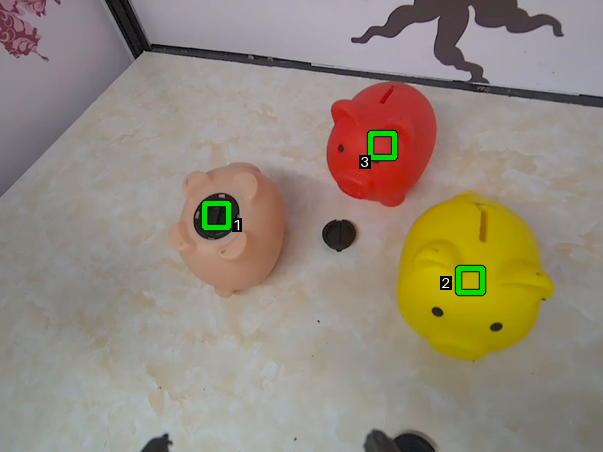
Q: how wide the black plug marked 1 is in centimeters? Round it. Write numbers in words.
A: four centimetres
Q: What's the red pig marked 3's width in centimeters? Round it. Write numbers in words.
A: ten centimetres
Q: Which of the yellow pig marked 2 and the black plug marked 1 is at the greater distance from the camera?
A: the black plug
